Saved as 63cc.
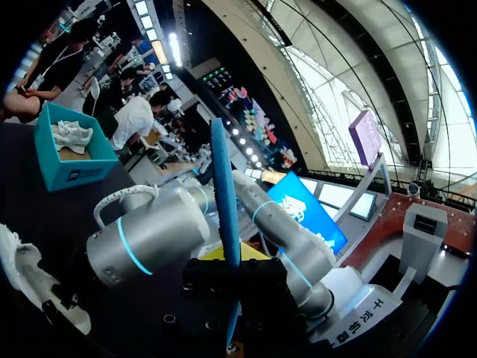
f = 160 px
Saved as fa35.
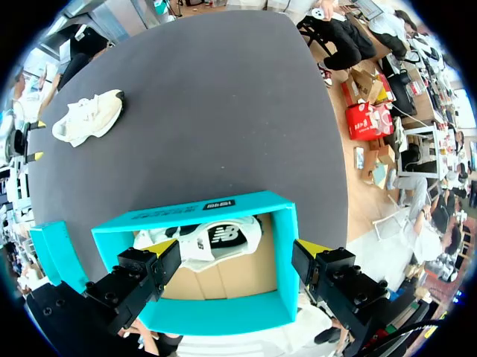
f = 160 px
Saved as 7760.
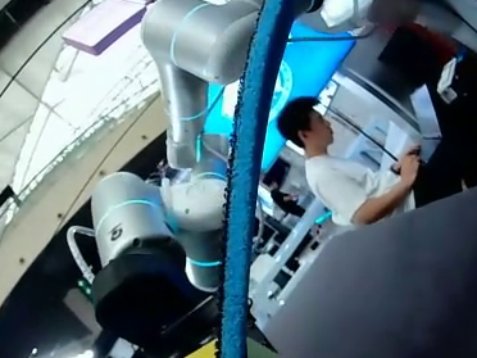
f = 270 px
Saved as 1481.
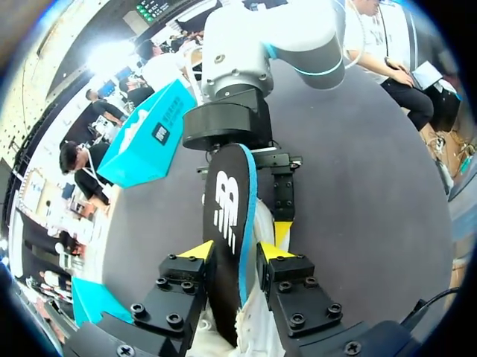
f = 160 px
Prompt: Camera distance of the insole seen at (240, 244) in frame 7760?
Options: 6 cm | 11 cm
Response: 6 cm

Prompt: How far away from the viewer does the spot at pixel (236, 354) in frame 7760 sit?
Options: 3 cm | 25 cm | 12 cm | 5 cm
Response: 5 cm

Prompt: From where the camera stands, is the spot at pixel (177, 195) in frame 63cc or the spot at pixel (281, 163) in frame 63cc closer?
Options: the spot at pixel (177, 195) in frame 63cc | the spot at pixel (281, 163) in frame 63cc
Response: the spot at pixel (177, 195) in frame 63cc

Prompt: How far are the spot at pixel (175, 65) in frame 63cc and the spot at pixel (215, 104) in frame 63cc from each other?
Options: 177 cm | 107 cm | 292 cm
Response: 292 cm

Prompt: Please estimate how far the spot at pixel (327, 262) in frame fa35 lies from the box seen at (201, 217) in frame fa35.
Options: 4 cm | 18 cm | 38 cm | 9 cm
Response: 18 cm

